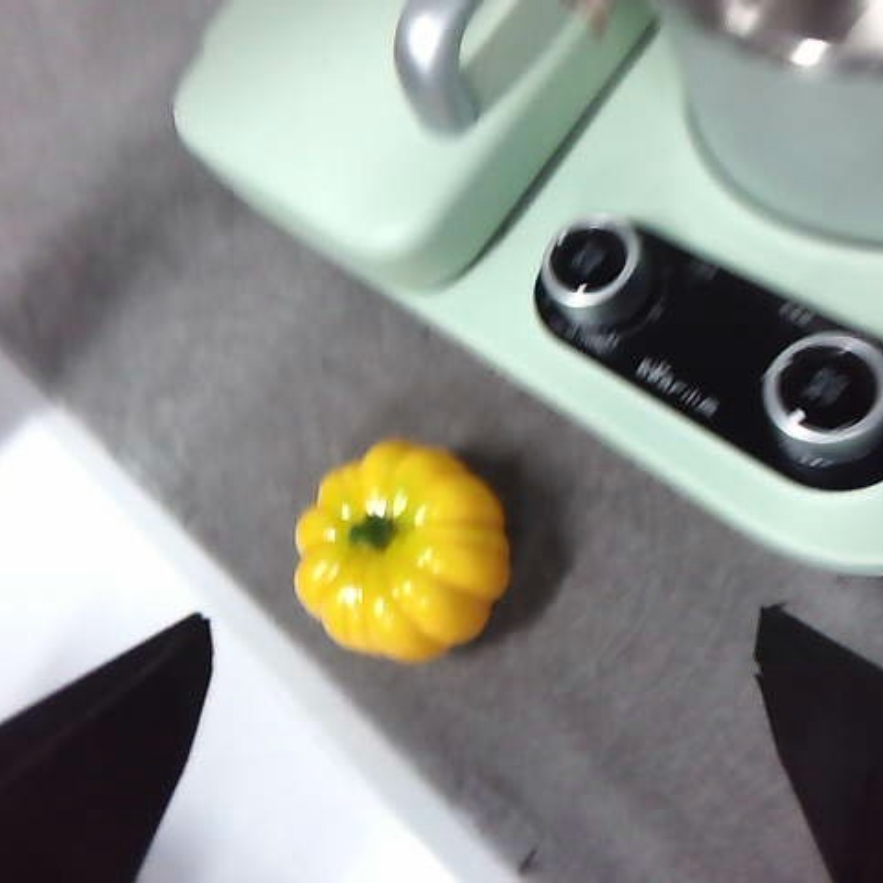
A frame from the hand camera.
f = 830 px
Width across the pumpkin at pixel column 400, row 549, please. I need it in inches. about 3.1 inches
Tell me how far into the scene the pumpkin at pixel column 400, row 549 sits, measured from the camera. I need it in inches. about 11.5 inches
